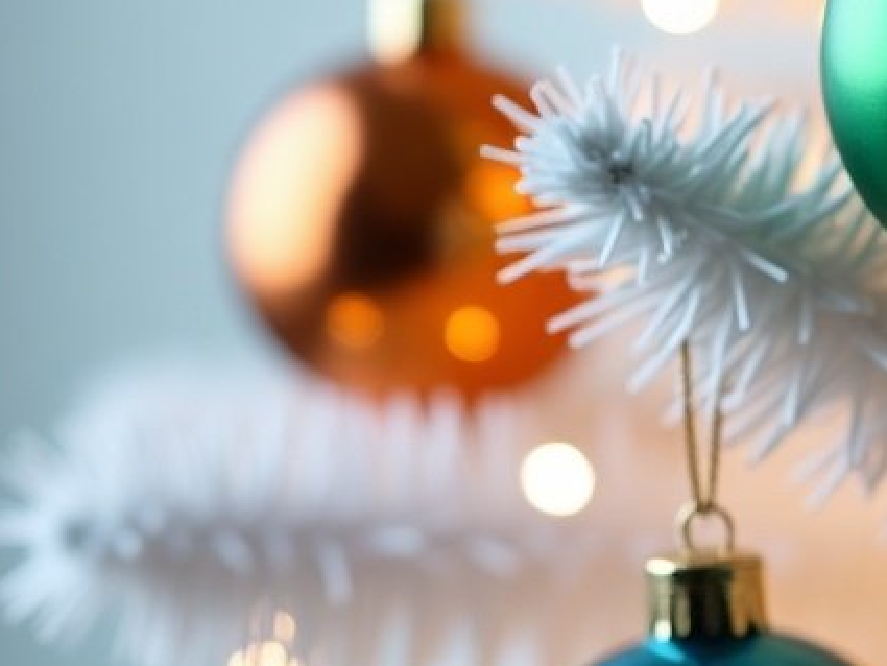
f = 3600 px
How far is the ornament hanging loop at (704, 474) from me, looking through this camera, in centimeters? Estimated at 54 centimeters.
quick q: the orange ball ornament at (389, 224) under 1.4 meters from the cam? Yes.
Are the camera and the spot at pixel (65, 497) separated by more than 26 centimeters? Yes.
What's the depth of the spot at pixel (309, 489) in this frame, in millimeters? The depth is 521 millimeters.
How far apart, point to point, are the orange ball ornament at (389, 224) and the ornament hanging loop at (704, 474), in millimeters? roughly 64 millimeters
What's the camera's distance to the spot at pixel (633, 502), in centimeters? The camera is 53 centimeters from the spot at pixel (633, 502).
